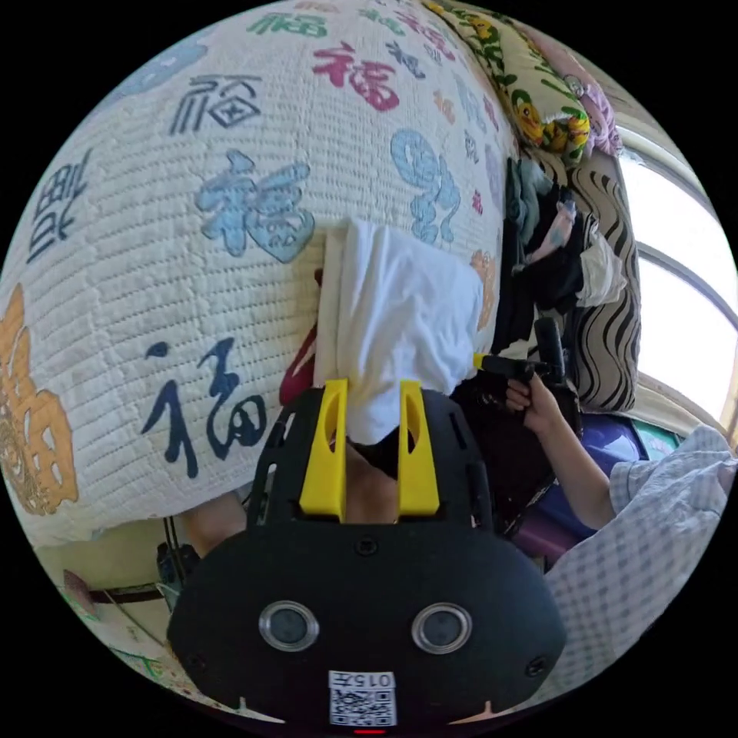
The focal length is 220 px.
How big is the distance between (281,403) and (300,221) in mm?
143

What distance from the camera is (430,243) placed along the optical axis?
0.763ft

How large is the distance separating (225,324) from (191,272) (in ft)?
0.138

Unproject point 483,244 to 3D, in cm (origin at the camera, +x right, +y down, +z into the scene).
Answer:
(21.4, -25.9, 34.1)

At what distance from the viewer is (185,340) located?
10.6 centimetres

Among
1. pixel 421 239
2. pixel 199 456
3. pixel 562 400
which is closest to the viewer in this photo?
pixel 199 456

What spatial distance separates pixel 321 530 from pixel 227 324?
13.5cm

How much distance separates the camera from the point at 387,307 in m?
0.161

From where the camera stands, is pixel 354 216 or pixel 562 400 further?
pixel 562 400

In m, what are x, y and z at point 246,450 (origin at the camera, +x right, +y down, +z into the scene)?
(-0.107, 0.061, 0.159)

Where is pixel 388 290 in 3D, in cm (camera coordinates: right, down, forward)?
(1.2, -6.6, 15.8)

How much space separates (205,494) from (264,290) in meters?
0.178

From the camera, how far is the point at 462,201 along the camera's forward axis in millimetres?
250

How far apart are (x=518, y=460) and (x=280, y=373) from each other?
2.568ft

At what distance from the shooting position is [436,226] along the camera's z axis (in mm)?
228

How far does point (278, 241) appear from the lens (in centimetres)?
12.4

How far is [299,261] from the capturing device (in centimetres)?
14.1

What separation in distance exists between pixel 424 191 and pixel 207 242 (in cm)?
23.5

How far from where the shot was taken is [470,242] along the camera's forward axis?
11.94 inches

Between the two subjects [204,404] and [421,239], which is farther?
[421,239]

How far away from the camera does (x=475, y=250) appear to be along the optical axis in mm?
323

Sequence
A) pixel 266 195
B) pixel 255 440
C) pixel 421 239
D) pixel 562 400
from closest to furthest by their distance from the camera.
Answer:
pixel 266 195 → pixel 255 440 → pixel 421 239 → pixel 562 400

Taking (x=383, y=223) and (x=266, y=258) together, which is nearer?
(x=266, y=258)
